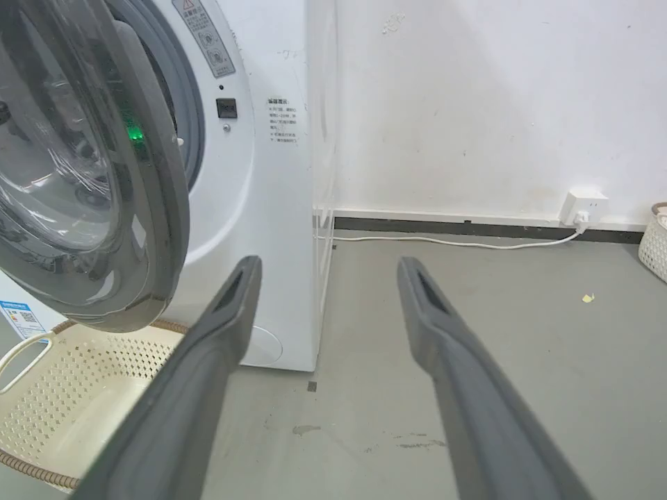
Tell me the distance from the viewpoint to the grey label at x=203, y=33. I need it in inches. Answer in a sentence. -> From where the picture was taken, the grey label at x=203, y=33 is about 13.3 inches away.
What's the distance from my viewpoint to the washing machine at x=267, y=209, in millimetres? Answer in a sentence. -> In this image, the depth of the washing machine at x=267, y=209 is roughly 426 millimetres.
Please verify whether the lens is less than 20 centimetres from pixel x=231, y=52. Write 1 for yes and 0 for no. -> 0
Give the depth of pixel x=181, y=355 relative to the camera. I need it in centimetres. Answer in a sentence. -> From the viewpoint of this photo, pixel x=181, y=355 is 7.4 centimetres away.
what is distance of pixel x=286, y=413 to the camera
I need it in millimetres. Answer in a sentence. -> The distance from the camera to pixel x=286, y=413 is 586 millimetres.
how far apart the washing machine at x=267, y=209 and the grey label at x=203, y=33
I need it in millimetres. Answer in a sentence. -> distance from the washing machine at x=267, y=209 to the grey label at x=203, y=33 is roughly 199 millimetres
